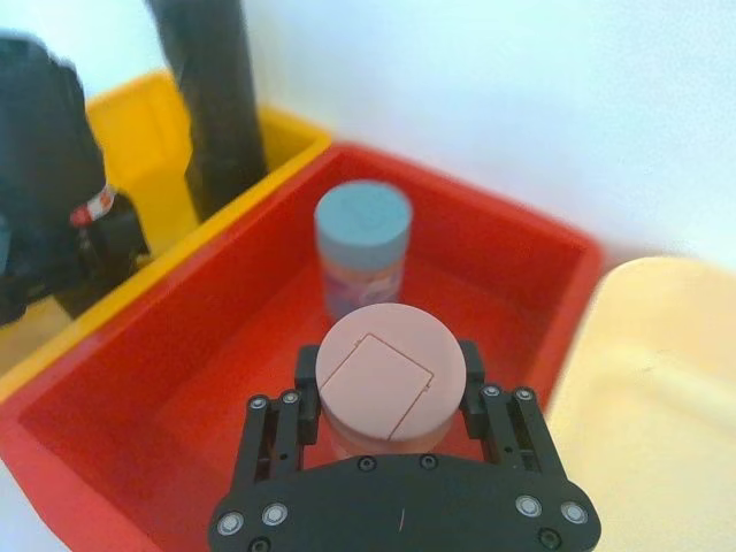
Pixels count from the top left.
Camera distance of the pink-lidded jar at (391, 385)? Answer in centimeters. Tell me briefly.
About 15.1 cm from the camera.
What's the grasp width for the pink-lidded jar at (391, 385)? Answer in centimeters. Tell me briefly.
5.1 cm, roughly.
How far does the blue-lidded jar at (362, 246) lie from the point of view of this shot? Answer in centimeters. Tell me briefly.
About 21.9 cm.
